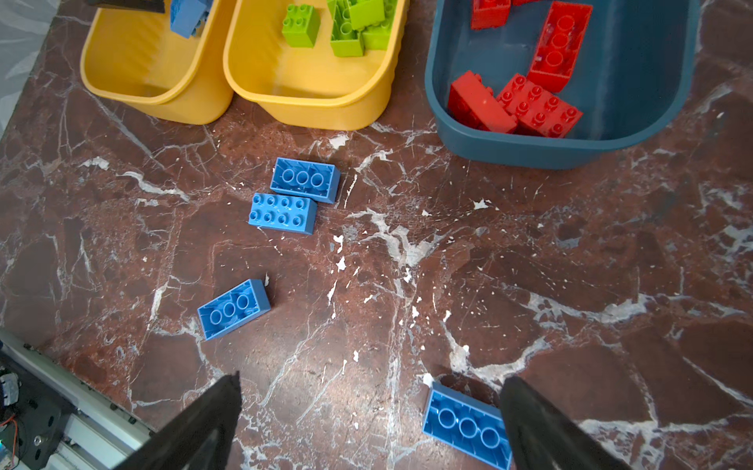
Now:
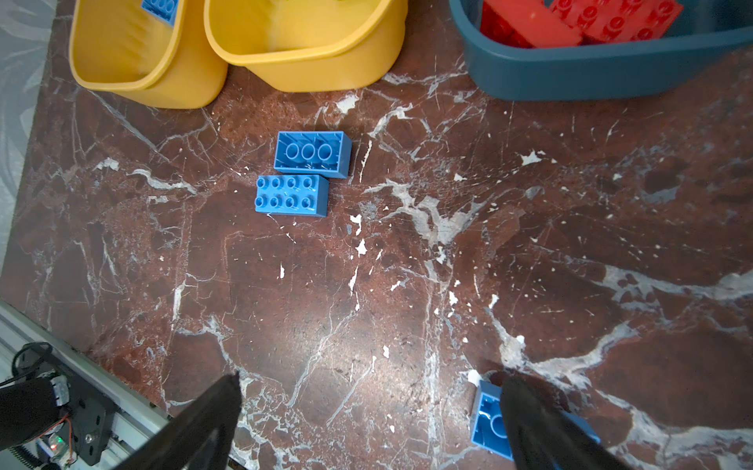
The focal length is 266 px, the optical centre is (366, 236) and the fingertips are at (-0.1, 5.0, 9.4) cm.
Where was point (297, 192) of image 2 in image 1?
[289, 211]
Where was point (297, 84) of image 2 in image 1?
[298, 120]
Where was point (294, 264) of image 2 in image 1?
[279, 274]
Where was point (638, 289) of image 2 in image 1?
[551, 312]
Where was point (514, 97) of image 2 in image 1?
[471, 157]
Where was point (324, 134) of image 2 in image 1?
[318, 165]
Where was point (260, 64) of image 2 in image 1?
[271, 103]
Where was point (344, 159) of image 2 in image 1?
[333, 188]
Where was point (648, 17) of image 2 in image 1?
[560, 116]
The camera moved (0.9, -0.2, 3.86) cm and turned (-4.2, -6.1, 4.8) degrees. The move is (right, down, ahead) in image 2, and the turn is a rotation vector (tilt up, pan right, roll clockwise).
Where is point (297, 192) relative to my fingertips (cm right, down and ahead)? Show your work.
Same point in image 1: (289, 211)
Lens distortion: small
Without the rotation = (289, 211) rotated by (4.2, 6.1, -4.8) degrees = (316, 197)
Parallax in x = 316 - 297 = 19 px
Pixels from centre = 316 - 366 = -50 px
Depth = (focal length × move right - pixels from centre × move ahead) / parallax = (266 × 0.9 - (-50) × 3.86) / 19 = (239.4 - (-193)) / 19 = 432.4 / 19 = 22.8 cm
Right of the camera ≈ -5.9 cm
Down from the camera ≈ -3.5 cm
From the fingertips = (right, down, depth) - fingertips = (-5.9, -3.5, 22.8) - (-0.1, 5.0, 9.4) = (-5.8, -8.5, 13.4) cm
Between the fingers? no
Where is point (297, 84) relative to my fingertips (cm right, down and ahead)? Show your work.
Same point in image 1: (298, 120)
Lens distortion: small
Without the rotation = (298, 120) rotated by (4.2, 6.1, -4.8) degrees = (315, 104)
Parallax in y = 104 - 84 = 20 px
Pixels from centre = 104 - 236 = -132 px
Depth = (focal length × move down - pixels from centre × move ahead) / parallax = (266 × (-0.2) - (-132) × 3.86) / 20 = (-53.2 - (-509.52)) / 20 = 456.32 / 20 = 22.8 cm
Right of the camera ≈ -6.0 cm
Down from the camera ≈ -12.2 cm
From the fingertips = (right, down, depth) - fingertips = (-6.0, -12.2, 22.8) - (-0.1, 5.0, 9.4) = (-5.9, -17.2, 13.4) cm
Between the fingers? no
